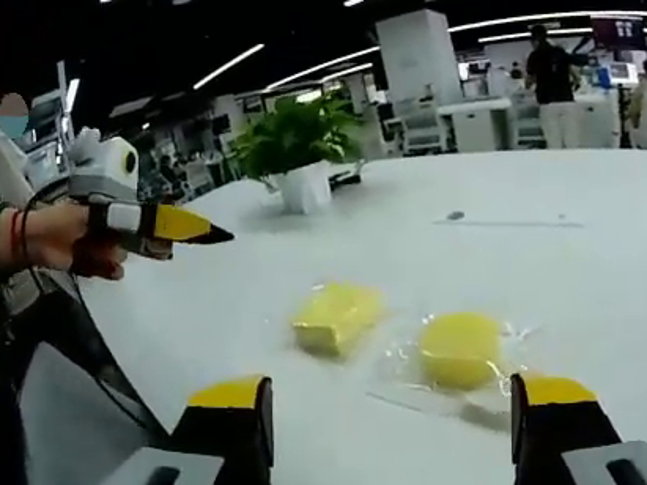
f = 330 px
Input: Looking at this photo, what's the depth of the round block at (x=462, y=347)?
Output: That's 272 millimetres.
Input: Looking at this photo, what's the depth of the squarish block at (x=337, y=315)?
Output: That's 382 millimetres.
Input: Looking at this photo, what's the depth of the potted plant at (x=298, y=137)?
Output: That's 846 millimetres.
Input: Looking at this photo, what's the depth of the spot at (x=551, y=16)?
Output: That's 3821 millimetres.
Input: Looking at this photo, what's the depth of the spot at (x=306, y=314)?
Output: That's 405 millimetres.
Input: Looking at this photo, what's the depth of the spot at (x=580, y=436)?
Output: That's 52 millimetres.
